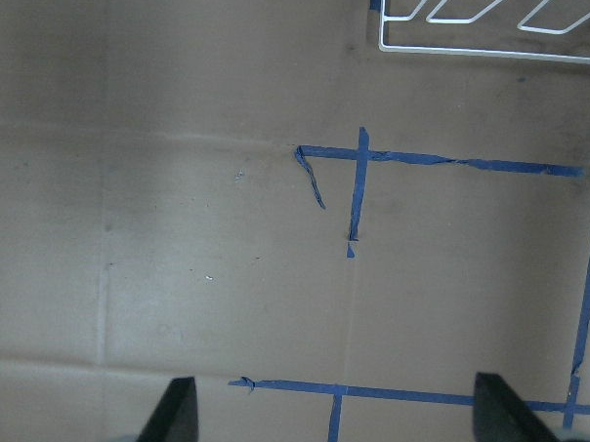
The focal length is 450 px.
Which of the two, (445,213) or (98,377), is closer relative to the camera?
(445,213)

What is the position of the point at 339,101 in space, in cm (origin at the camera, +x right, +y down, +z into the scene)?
(4.3, -11.5, 43.7)

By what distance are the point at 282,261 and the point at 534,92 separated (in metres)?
0.292

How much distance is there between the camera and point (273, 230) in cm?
45.2

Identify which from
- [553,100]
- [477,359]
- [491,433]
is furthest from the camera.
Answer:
[477,359]

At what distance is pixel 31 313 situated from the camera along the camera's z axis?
468mm

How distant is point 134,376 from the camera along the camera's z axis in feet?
1.552

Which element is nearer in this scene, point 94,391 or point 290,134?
point 290,134

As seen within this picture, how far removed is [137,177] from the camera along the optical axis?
17.71 inches

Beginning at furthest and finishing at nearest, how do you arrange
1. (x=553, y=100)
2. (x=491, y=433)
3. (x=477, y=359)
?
(x=477, y=359) > (x=553, y=100) > (x=491, y=433)

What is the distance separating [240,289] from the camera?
1.508 ft

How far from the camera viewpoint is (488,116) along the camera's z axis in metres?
0.434

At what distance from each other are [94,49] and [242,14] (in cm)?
14.7

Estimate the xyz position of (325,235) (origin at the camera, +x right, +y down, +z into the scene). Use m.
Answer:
(0.031, 0.015, 0.451)

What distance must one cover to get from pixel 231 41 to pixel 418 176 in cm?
22.2

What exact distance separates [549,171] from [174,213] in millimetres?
369

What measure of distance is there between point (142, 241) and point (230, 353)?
0.476ft

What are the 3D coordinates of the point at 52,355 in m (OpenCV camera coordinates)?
(-0.252, 0.140, 0.473)

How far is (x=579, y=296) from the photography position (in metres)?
0.451

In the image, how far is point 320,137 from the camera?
0.441 metres

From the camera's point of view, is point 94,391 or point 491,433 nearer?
point 491,433

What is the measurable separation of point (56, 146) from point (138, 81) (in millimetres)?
104

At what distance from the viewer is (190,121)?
442 mm
